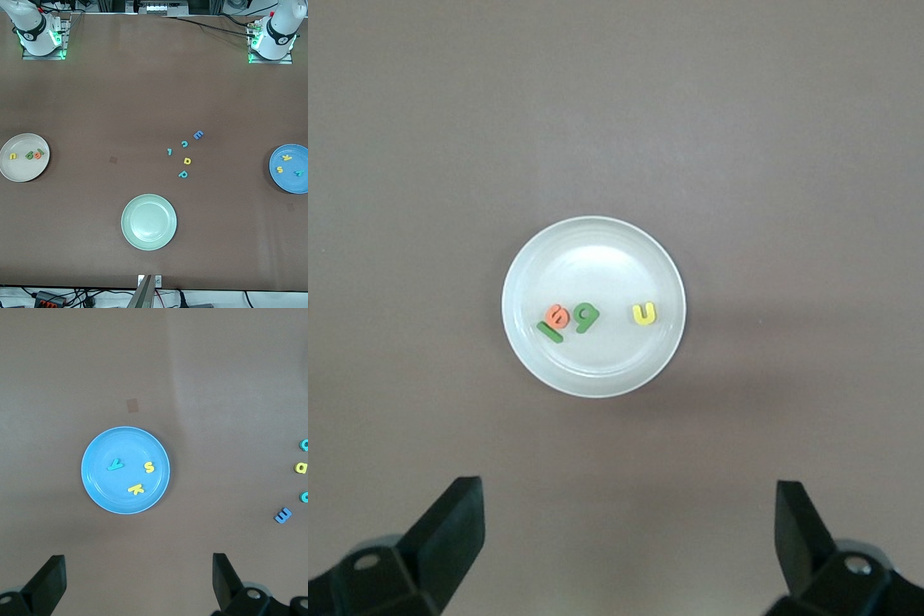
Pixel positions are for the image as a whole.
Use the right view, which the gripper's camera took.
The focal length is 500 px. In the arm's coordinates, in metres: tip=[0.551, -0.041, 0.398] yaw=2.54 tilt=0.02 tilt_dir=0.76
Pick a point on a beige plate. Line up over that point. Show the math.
Beige plate: pixel (594, 257)
Where the gripper would land: (655, 315)
Offset right in the picture ≈ -0.065 m
Offset up in the picture ≈ 0.065 m
Picture right, in the arm's axes = (cos(yaw), sin(yaw)) = (cos(2.54), sin(2.54)) = (-0.824, 0.566)
Picture up, in the arm's axes = (-sin(yaw), cos(yaw)) = (-0.566, -0.824)
Move = offset right × picture right + offset up × picture up = -0.065 × (-0.824, 0.566) + 0.065 × (-0.566, -0.824) = (0.017, -0.090) m
Target = tip + move = (0.551, -0.041) + (0.017, -0.090) = (0.568, -0.131) m
Distance to move = √(0.017² + (-0.090)²) = 0.092 m
Already lined up (within 0.02 m)? 0.092 ≥ 0.02, so no
